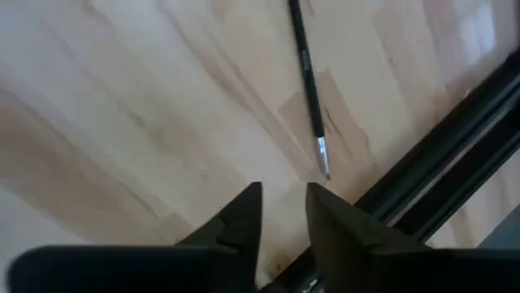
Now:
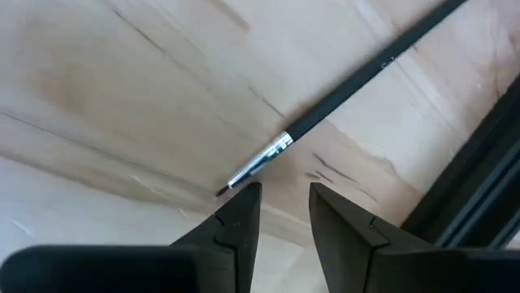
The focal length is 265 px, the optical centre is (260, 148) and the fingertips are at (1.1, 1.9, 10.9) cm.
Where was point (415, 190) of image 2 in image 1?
[377, 169]
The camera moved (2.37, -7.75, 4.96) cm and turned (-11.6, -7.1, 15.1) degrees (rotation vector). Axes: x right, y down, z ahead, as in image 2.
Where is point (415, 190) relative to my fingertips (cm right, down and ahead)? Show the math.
Match in image 1: (377, 169)
Lens distortion: small
Corrected for the turn = (377, 169) rotated by (11.6, 7.1, -15.1) degrees = (415, 77)
Shift in y = 77 - 190 = -113 px
Pixels from centre = 77 - 148 = -71 px
Depth = (focal length * move down - pixels from centre * move ahead) / shift = (265 * (-7.75) - (-71) * 4.96) / (-113) = (-2053.75 - (-352.16)) / (-113) = -1701.59 / (-113) = 15.1 cm
Right of the camera = (x - centre x) * depth / focal length = (415 - 260) * 15.1 / 265 = 8.8 cm
Down from the camera = (y - centre y) * depth / focal length = (190 - 148) * 15.1 / 265 = 2.4 cm
Offset = (right, down, depth) - fingertips = (8.8, 2.4, 15.1) - (1.1, 1.9, 10.9) = (7.7, 0.5, 4.2) cm
Between the fingers? no
